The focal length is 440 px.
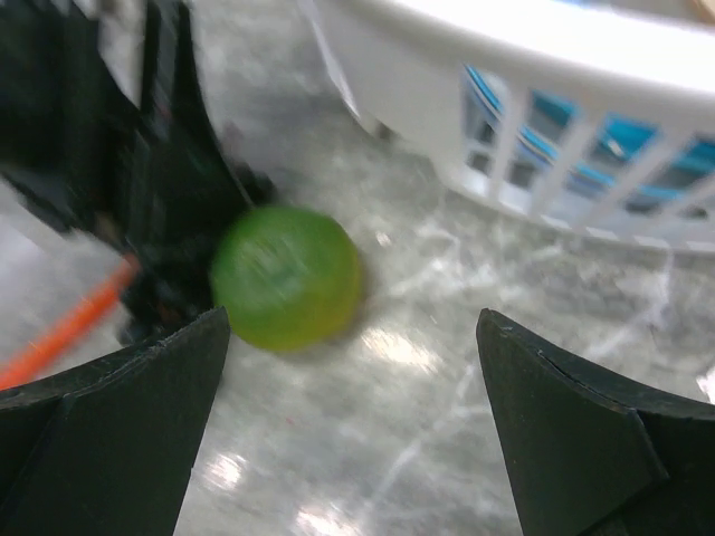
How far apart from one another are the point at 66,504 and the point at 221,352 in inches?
2.92

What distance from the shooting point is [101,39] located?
15.3 cm

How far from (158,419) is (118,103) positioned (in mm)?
127

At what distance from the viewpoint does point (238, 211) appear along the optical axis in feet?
0.759

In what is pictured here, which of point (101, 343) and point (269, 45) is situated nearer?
point (101, 343)

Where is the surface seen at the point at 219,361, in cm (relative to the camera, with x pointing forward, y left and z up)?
(14.3, 4.8, -3.1)

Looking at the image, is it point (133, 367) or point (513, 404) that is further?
point (513, 404)

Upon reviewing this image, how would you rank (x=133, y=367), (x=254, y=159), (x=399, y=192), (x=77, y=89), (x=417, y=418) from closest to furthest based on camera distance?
(x=133, y=367) → (x=77, y=89) → (x=417, y=418) → (x=399, y=192) → (x=254, y=159)

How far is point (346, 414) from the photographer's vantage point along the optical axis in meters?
0.230

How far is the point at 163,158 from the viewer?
0.174 m

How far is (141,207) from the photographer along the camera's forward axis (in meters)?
0.173

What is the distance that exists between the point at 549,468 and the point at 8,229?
36.1 centimetres

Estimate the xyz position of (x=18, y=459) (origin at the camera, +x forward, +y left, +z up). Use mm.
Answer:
(62, 50, -28)

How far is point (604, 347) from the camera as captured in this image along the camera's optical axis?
0.218m

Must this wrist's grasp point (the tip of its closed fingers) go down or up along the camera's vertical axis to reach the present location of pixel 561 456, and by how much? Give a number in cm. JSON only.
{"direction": "down", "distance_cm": 1.9}

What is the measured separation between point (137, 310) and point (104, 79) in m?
0.124

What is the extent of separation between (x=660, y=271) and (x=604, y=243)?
1.18 inches

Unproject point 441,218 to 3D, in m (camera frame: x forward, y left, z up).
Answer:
(0.252, -0.043, 0.027)

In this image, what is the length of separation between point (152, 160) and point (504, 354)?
5.75 inches

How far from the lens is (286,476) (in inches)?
8.87

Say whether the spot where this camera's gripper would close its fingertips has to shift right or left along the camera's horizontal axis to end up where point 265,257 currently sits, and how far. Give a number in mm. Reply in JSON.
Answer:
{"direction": "left", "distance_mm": 41}

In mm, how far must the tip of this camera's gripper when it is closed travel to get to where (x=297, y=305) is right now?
60

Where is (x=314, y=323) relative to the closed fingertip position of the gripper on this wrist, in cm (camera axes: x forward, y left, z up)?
(6.0, 1.9, -0.9)

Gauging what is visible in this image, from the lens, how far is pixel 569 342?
0.727 ft

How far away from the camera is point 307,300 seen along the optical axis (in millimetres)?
204

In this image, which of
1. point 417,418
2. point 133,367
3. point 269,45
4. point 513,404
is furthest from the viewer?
point 269,45

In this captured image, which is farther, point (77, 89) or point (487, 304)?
point (487, 304)
